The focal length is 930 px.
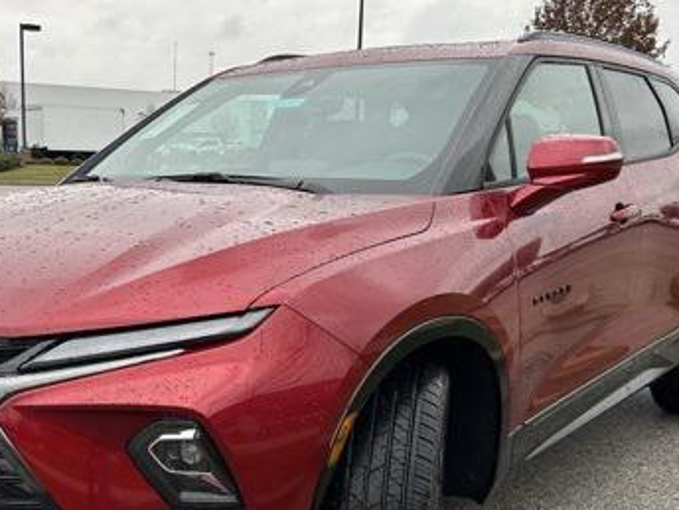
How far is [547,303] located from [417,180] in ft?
1.88

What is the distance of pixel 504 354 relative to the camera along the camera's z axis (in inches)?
104

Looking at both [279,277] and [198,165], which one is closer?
[279,277]

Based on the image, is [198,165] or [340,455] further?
[198,165]

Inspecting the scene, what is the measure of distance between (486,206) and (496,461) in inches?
28.6

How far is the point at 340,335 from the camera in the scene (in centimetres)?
201

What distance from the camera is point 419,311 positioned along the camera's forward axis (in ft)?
7.41

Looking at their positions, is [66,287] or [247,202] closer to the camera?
[66,287]

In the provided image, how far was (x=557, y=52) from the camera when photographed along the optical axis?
3.53 m

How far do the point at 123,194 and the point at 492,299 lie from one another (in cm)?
115

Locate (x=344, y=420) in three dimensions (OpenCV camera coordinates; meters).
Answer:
(0.01, 0.36, 2.01)

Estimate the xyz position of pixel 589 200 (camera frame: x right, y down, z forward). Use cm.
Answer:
(83, -18, 326)

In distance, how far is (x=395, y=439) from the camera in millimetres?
2188

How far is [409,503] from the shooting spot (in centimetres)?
214

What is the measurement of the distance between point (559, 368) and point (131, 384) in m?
1.70

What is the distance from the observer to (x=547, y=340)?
2931mm

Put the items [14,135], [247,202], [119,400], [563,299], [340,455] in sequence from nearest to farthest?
[119,400] → [340,455] → [247,202] → [563,299] → [14,135]

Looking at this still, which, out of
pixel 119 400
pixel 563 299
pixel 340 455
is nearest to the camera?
pixel 119 400

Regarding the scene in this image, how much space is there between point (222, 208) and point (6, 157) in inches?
1347

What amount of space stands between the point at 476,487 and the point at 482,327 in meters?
0.54

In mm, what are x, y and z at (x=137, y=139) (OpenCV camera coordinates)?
(-827, -474, 3760)

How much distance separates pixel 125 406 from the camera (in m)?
1.75

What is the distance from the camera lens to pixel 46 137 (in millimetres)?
50292
